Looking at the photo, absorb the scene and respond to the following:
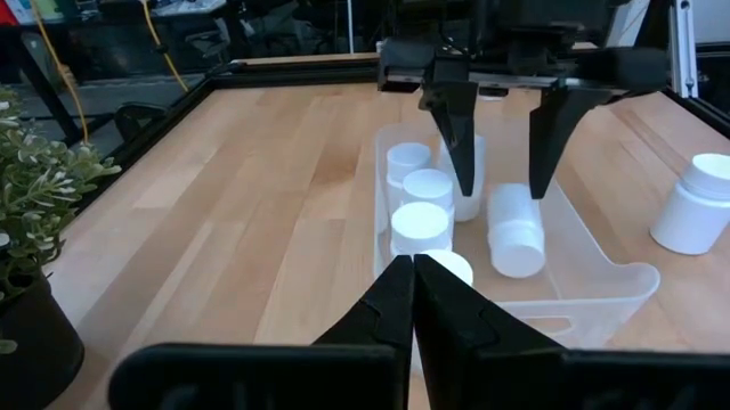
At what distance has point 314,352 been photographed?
0.04 metres

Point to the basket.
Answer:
[605,290]

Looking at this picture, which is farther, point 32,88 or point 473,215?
point 32,88

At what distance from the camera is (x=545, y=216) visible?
0.32 meters

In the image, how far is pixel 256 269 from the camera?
1.019 ft

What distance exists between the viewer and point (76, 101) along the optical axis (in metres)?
2.71

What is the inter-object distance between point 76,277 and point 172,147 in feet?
0.76

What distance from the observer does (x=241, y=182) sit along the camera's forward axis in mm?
417

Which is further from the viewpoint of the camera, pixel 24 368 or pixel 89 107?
pixel 89 107

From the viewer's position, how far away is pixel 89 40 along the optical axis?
3015 mm

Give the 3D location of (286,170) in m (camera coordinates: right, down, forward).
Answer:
(-0.095, -0.045, 0.433)

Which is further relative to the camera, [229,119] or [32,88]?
[32,88]

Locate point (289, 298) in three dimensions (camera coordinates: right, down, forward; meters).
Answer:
(-0.061, 0.069, 0.283)

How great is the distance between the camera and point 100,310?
0.938 ft

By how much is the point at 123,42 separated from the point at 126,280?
3.56 meters

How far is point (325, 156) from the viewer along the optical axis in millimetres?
451

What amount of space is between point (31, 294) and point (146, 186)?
0.815 feet
